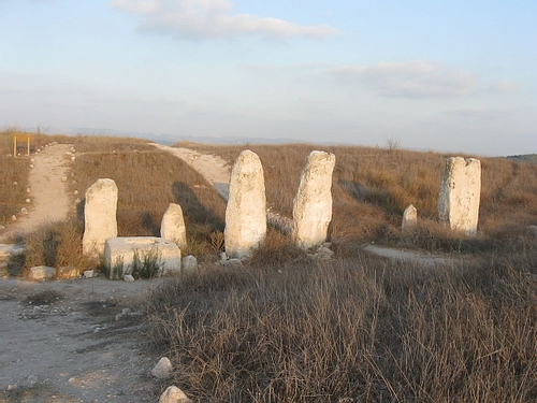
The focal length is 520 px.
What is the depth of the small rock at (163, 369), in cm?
391.6
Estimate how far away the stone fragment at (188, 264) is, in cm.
933.6
